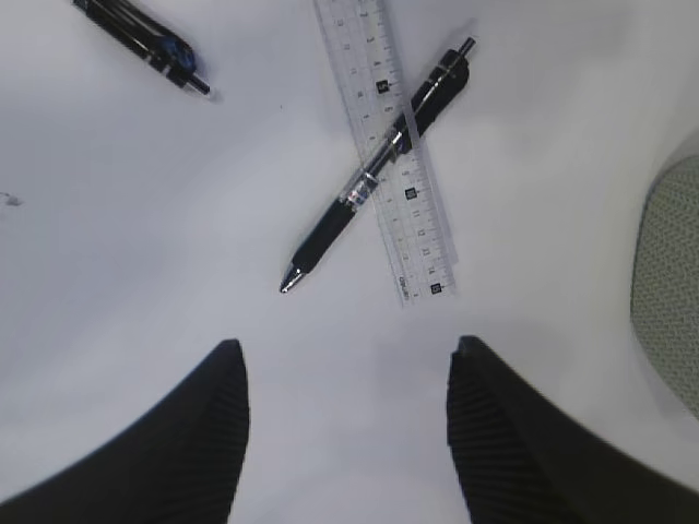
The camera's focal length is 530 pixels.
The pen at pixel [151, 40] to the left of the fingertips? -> Yes
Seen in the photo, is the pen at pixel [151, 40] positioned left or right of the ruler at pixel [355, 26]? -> Left
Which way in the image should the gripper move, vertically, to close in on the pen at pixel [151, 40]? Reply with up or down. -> Up
